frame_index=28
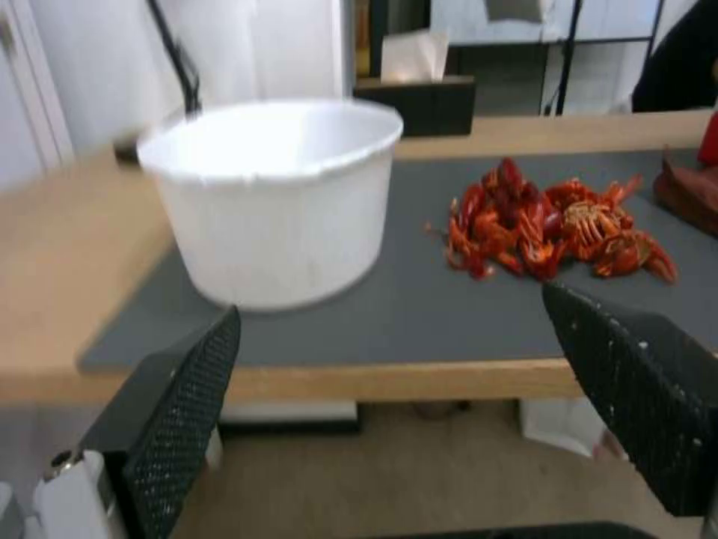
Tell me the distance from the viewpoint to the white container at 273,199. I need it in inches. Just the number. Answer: 9.2
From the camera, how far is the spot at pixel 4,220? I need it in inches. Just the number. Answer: 18.5
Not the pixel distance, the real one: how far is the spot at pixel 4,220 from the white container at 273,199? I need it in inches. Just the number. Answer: 18.6
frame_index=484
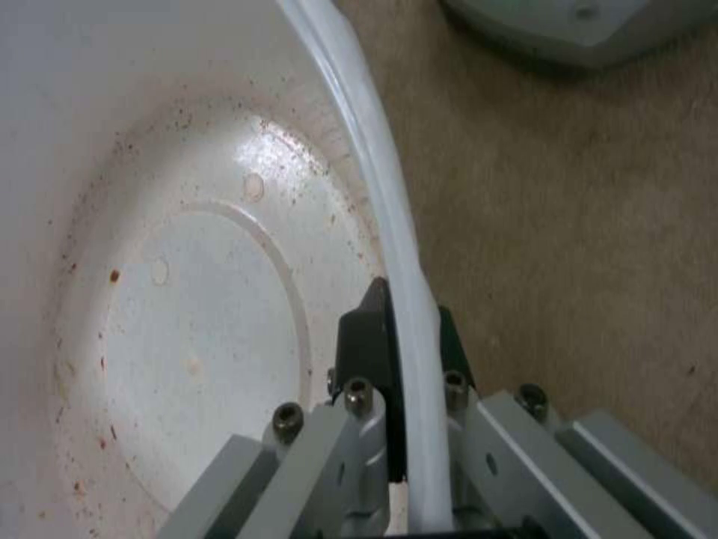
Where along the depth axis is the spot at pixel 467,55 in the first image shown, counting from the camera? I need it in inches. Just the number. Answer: 99.1
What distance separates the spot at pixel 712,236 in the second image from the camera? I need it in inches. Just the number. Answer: 21.4
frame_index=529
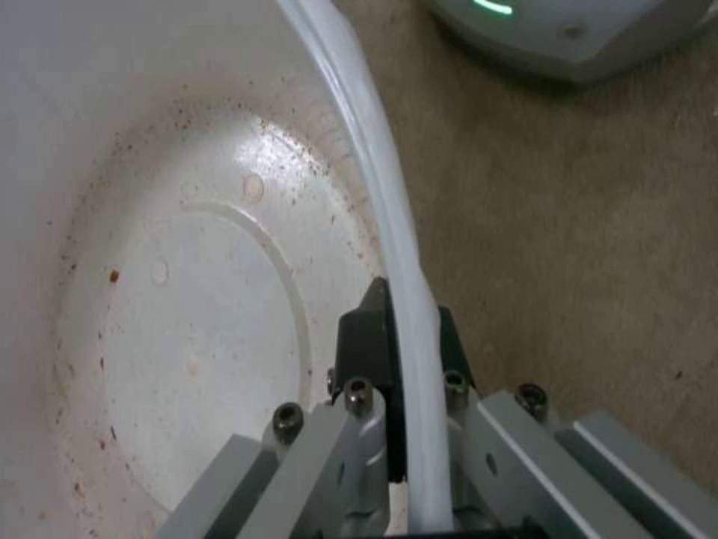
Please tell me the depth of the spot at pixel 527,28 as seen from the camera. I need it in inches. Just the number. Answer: 19.5
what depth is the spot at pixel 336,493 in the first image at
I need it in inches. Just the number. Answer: 38.2
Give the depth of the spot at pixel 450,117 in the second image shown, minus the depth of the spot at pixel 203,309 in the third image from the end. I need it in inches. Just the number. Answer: 15.1
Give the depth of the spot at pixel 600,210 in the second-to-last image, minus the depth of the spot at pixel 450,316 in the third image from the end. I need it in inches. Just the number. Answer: 11.9
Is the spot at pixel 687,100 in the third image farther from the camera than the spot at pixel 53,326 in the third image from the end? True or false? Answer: True.
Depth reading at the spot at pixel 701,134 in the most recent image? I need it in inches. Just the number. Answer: 21.8
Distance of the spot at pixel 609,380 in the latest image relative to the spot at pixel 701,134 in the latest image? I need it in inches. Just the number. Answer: 12.5
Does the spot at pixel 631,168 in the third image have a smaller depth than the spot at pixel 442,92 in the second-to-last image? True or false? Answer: True.
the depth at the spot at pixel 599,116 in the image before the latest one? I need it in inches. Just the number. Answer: 23.2
